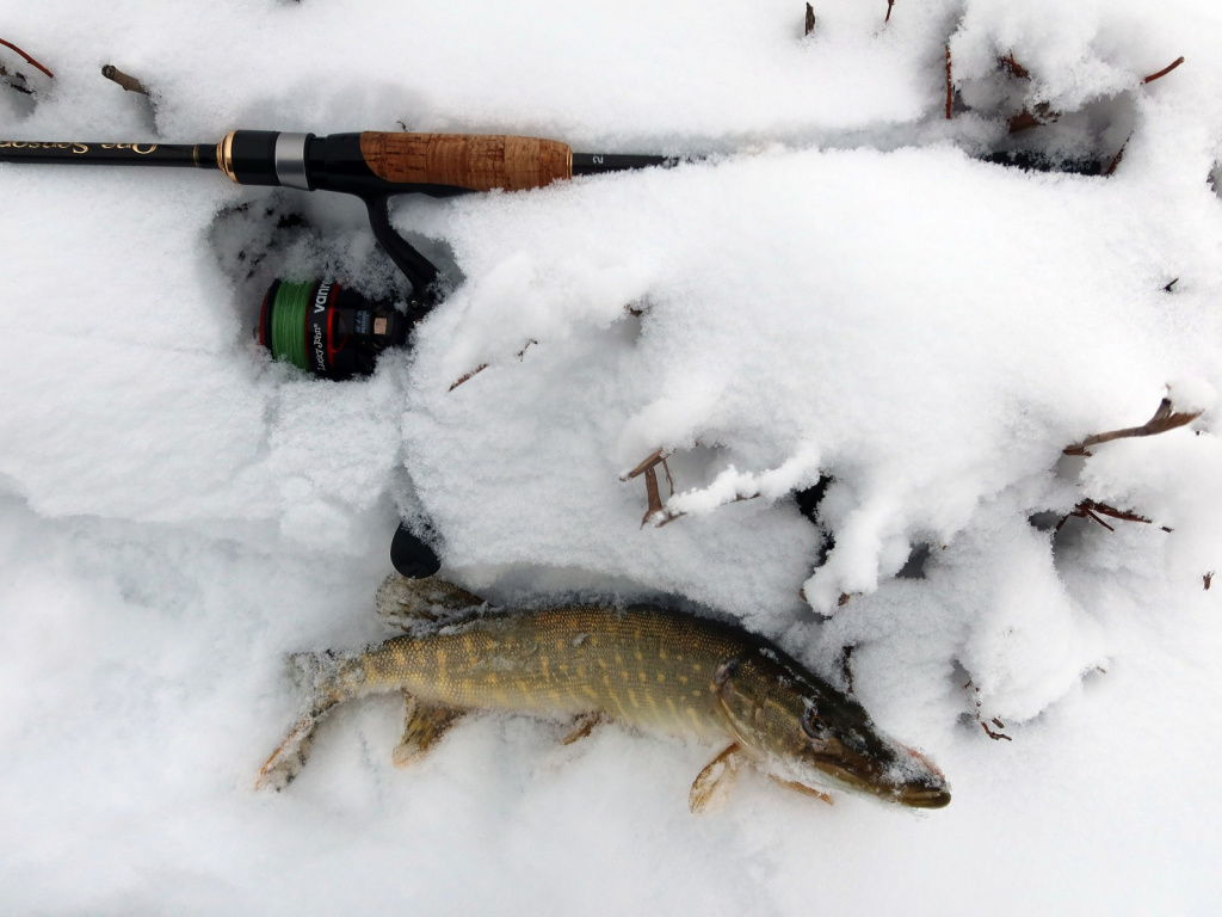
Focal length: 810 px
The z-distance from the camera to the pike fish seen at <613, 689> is 41.3 centimeters.
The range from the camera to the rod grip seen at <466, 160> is 39.0 centimeters.
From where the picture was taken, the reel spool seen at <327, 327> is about 41.7 centimeters away.
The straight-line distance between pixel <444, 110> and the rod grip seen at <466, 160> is 4.3 centimeters.
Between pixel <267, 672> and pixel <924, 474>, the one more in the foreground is pixel <924, 474>.
